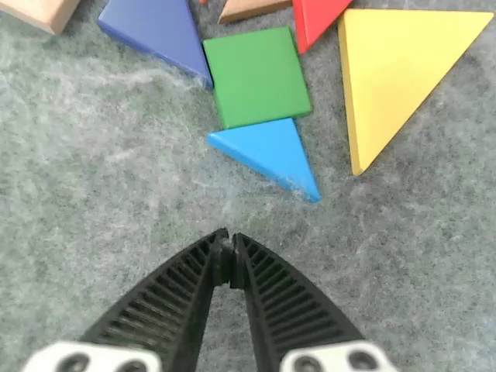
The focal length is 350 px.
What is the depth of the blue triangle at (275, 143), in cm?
12.8
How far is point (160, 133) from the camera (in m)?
0.132
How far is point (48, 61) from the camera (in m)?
0.129
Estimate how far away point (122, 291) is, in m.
0.126
